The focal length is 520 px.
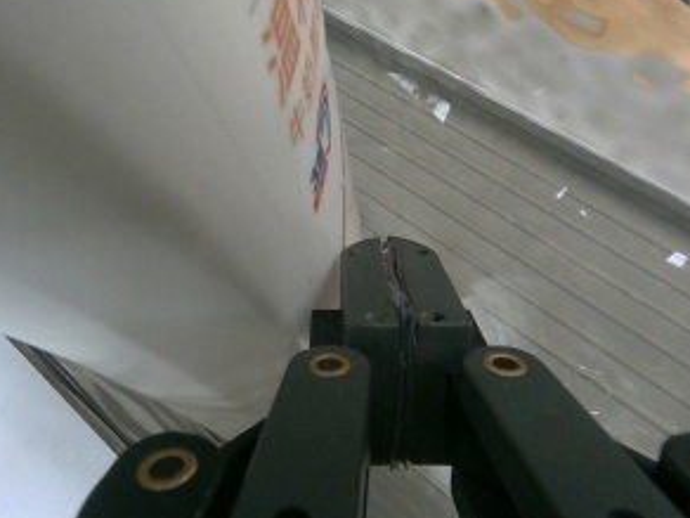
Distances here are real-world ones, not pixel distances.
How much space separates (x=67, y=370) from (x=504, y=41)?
0.585 ft

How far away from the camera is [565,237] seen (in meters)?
0.167

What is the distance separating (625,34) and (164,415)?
0.170 metres

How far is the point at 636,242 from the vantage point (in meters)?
0.164

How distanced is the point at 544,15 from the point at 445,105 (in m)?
0.049

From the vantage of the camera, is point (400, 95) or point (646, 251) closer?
point (646, 251)

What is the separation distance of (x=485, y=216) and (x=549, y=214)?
2.1 cm

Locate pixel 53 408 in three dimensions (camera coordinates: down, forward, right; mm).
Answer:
(47, 160, -92)

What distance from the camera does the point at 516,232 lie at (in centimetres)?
16.9

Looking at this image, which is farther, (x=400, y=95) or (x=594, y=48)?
(x=400, y=95)

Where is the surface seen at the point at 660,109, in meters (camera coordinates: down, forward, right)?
(-0.044, 0.150, 0.092)

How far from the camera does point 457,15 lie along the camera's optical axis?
0.173 metres

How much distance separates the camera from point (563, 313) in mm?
158

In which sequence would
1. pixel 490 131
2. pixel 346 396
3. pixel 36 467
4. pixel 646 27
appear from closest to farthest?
pixel 346 396
pixel 646 27
pixel 36 467
pixel 490 131

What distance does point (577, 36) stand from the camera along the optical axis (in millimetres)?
148

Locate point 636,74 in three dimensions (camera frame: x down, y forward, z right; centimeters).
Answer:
(-5.3, 14.5, 8.3)

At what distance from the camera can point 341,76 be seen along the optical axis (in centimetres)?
20.1

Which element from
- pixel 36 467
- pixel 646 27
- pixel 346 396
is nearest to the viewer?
pixel 346 396

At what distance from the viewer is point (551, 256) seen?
0.165 metres

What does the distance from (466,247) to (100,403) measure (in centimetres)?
12.7

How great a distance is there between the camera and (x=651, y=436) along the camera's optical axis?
0.468 feet

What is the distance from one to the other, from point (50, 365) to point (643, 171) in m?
0.205
